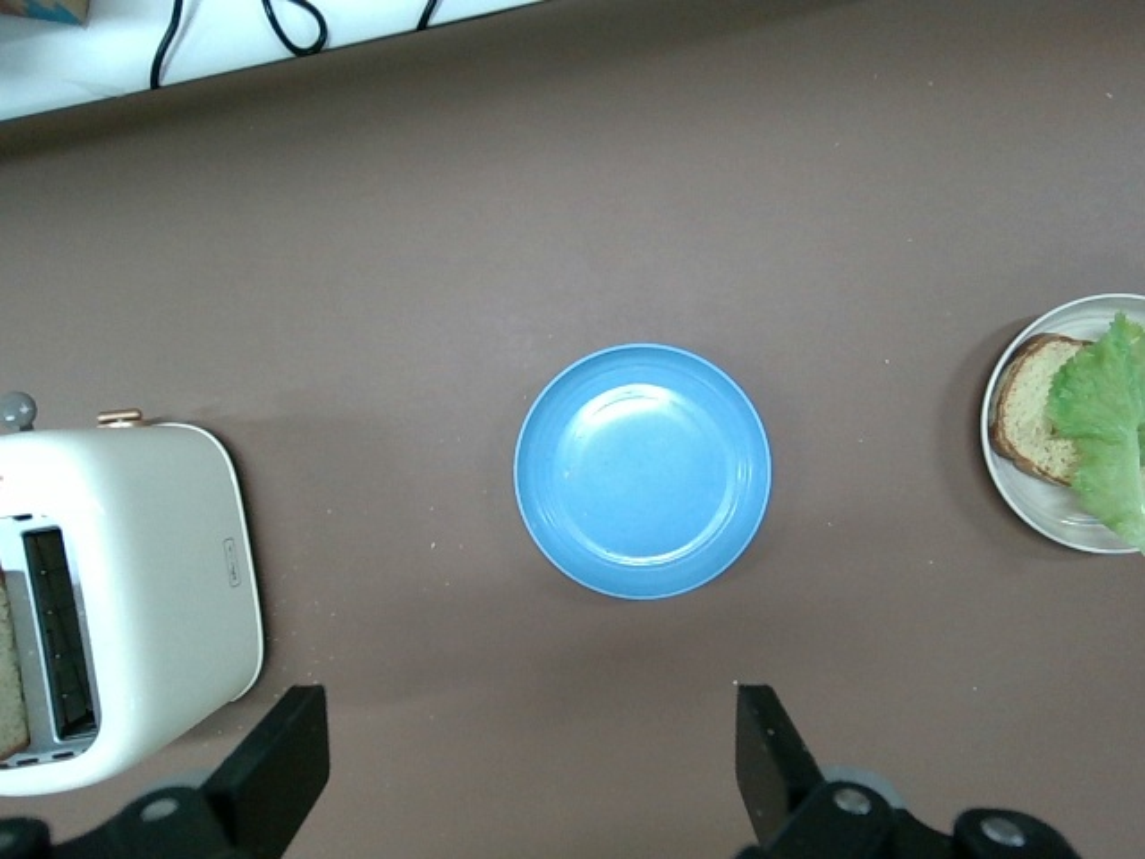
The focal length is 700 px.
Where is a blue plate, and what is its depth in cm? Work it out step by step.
Position in the image: (643, 469)
Edge pixels: (514, 472), (771, 472)
Apparent span = 771 − 514 = 257 px
Real span ≈ 20.0 cm
Depth = focal length × real span / apparent span = 700 × 20.0 / 257 = 54.5 cm
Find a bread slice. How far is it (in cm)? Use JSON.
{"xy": [1026, 408], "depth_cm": 52.7}
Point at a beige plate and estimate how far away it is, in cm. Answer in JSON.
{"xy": [1049, 528], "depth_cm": 53.5}
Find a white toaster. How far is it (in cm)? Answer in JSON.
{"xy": [152, 591], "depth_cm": 43.8}
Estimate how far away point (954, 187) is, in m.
0.55
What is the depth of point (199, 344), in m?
0.57
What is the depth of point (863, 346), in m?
0.55
